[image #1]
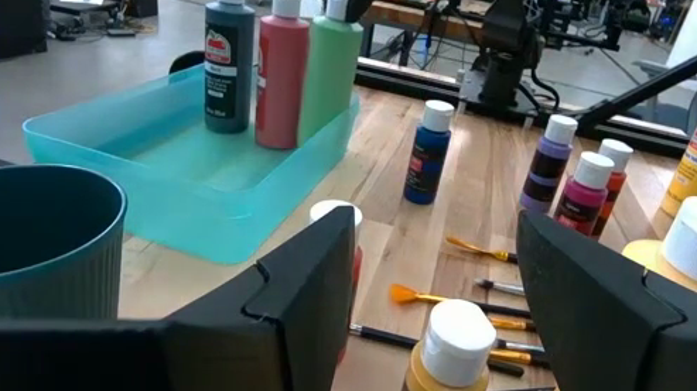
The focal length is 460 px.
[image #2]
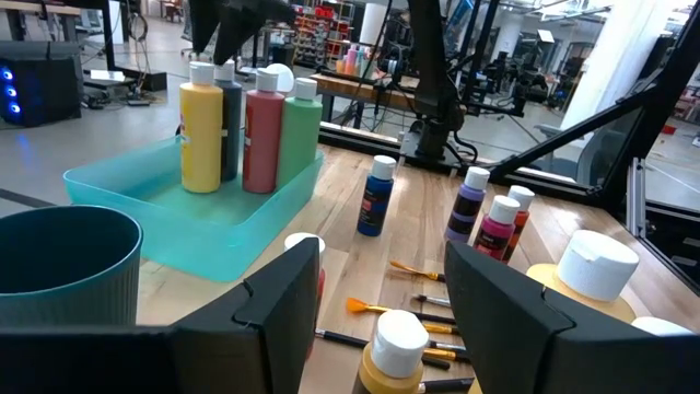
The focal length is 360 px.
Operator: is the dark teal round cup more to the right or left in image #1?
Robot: left
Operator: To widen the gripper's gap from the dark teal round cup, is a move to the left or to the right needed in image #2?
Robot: right
